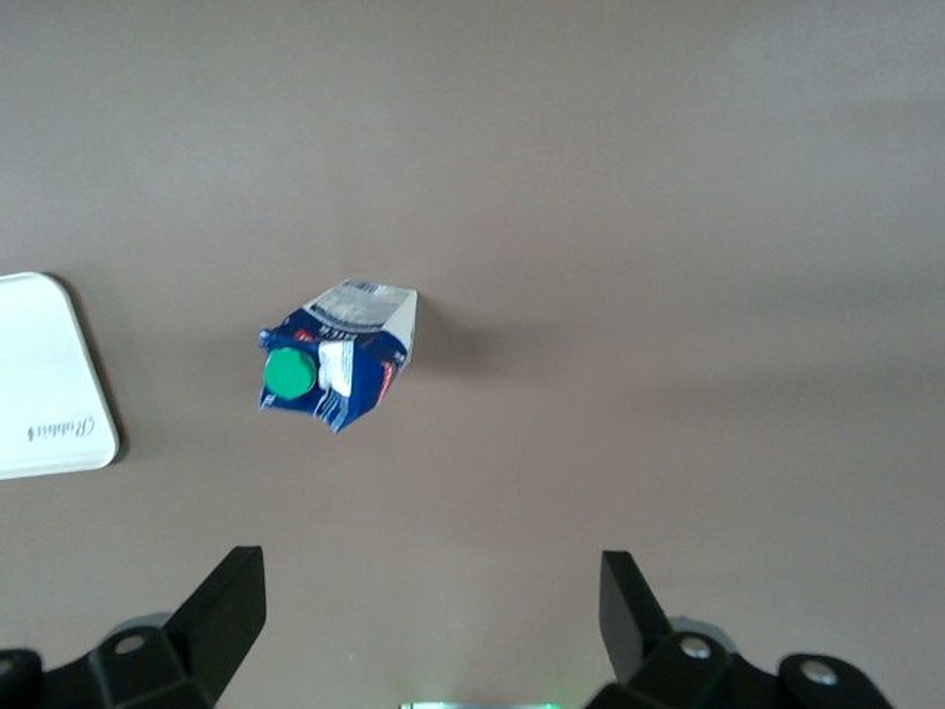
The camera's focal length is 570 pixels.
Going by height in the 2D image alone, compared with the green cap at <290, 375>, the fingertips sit lower.
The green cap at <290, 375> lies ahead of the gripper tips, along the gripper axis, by 8.6 inches.
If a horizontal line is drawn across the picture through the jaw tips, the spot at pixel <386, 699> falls below it.
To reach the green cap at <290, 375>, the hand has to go left.
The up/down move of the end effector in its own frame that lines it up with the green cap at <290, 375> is 0.9 inches up.
